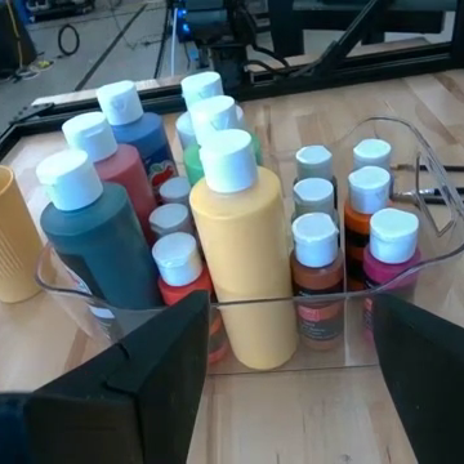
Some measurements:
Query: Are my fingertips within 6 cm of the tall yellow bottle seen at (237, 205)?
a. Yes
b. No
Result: b. No
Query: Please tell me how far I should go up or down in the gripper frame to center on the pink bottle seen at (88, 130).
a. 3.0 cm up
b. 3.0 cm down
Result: a. 3.0 cm up
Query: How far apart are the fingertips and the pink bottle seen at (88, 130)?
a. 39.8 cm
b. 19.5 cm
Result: b. 19.5 cm
